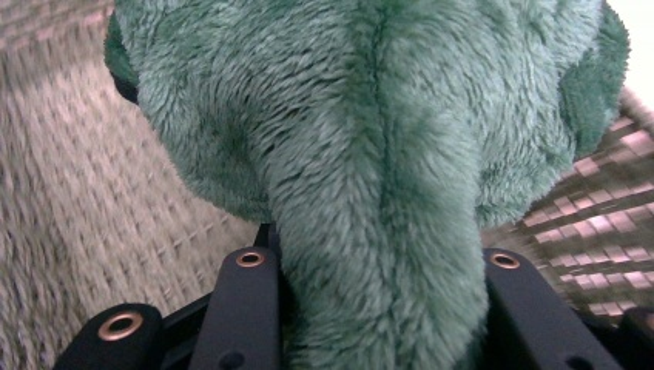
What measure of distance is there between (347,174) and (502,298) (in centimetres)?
3.8

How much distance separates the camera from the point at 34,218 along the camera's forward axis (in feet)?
0.654

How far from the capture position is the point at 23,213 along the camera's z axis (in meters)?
0.198

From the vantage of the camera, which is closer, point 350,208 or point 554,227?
point 350,208

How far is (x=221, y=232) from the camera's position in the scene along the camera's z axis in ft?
0.661

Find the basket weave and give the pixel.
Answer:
(70, 191)

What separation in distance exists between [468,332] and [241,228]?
0.160 meters

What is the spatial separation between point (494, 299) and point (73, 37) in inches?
12.21

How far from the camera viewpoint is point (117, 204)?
20.6cm

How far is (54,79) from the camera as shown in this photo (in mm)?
232

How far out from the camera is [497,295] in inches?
2.57

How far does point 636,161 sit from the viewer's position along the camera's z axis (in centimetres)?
13.2

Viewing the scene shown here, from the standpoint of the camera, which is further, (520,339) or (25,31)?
(25,31)

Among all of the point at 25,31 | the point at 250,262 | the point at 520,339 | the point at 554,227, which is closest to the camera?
the point at 520,339

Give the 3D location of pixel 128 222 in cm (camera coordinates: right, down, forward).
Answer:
(-12.0, 2.3, 20.2)

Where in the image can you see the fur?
(370, 154)

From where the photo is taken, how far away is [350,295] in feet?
0.209

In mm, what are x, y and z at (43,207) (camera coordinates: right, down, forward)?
(-172, 13, 202)

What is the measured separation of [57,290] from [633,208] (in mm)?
288
